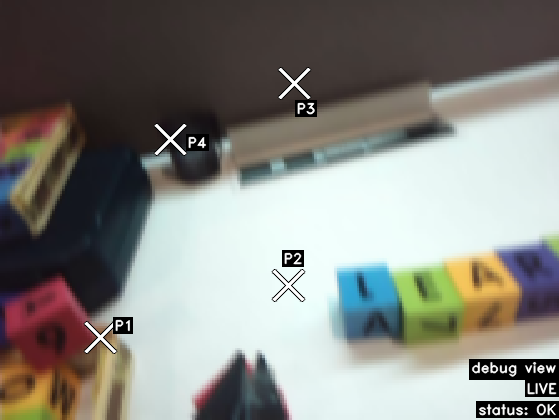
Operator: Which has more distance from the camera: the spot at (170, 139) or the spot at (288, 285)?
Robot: the spot at (170, 139)
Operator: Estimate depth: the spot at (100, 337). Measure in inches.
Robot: 15.0 inches
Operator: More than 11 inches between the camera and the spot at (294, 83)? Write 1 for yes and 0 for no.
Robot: 1
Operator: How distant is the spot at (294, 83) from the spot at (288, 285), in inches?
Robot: 14.9 inches
